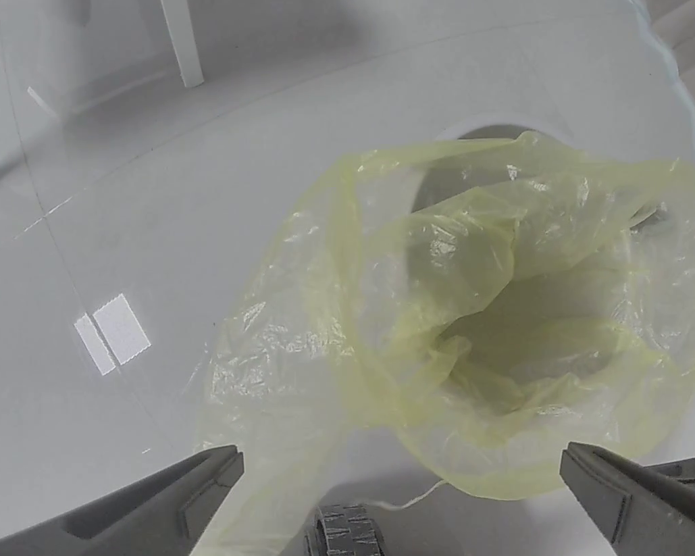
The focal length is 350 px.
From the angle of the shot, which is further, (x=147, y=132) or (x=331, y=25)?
(x=331, y=25)

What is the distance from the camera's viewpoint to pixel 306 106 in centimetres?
44.0

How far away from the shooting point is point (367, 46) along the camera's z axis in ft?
1.537

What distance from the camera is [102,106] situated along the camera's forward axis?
381 millimetres

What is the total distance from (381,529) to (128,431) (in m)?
0.345

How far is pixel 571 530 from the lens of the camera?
485 millimetres

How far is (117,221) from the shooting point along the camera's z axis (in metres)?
0.379

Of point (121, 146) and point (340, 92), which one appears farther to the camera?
point (340, 92)

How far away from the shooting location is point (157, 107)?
0.398 metres

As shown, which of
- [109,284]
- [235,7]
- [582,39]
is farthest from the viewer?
[582,39]

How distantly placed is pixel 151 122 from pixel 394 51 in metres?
0.362

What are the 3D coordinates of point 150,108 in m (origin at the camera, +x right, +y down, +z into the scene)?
(-0.255, -0.214, 0.396)

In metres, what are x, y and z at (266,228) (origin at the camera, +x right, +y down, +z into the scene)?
(-0.097, -0.059, 0.417)

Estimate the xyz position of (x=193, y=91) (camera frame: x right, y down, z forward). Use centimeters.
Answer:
(-20.4, -23.9, 40.9)

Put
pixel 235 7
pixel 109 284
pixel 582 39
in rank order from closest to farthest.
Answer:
1. pixel 109 284
2. pixel 235 7
3. pixel 582 39

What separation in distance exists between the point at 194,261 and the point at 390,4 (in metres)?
0.502

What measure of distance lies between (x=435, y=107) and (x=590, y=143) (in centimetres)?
34.8

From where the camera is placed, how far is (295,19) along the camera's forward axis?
17.64 inches

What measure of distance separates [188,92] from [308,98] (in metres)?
0.159

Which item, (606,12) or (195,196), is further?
(606,12)

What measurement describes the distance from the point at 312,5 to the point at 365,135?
0.238 m

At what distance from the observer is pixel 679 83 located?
700mm

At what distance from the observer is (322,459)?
40.4 cm
